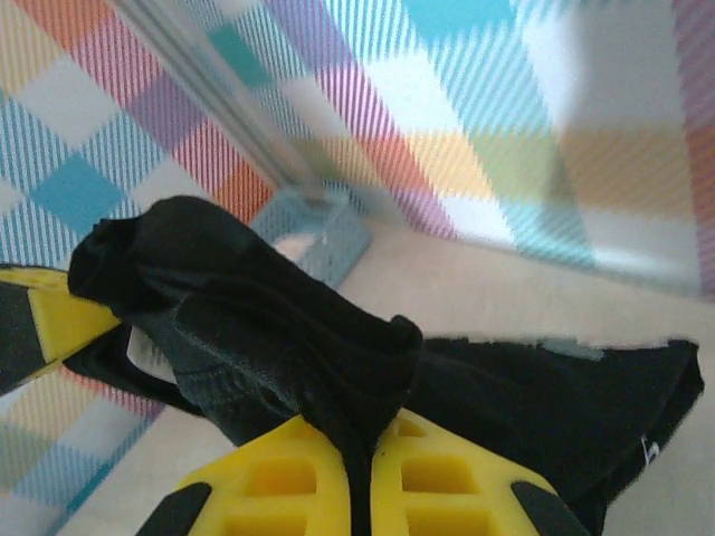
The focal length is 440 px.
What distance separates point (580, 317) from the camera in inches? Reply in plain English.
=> Roughly 15.9 inches.
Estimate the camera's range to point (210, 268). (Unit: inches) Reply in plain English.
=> Around 3.2 inches.
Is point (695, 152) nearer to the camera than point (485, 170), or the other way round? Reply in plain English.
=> It's point (695, 152).
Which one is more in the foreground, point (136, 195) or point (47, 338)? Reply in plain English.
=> Point (47, 338), I think.
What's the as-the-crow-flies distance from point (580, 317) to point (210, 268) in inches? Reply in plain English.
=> Approximately 15.9 inches.
